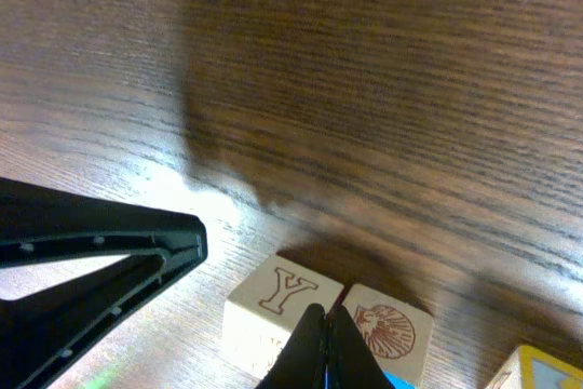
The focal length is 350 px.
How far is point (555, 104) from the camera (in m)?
0.084
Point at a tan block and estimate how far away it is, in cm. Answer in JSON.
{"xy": [267, 303], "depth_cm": 11.1}
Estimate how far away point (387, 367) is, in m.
0.104
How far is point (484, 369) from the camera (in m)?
0.117
